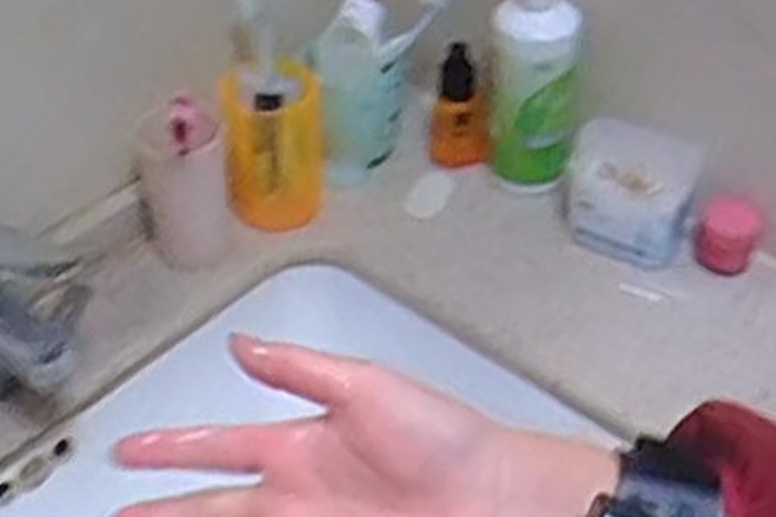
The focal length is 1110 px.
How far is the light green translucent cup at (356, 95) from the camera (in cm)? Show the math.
Edges: (342, 24), (368, 179)
Actual size ≈ 13.1 cm
Size in the image = sqrt((368 - 342)^2 + (179 - 24)^2) = 157 px
Depth = focal length * actual size / size in the image = 1110 * 13.1 / 157 = 92.6 cm
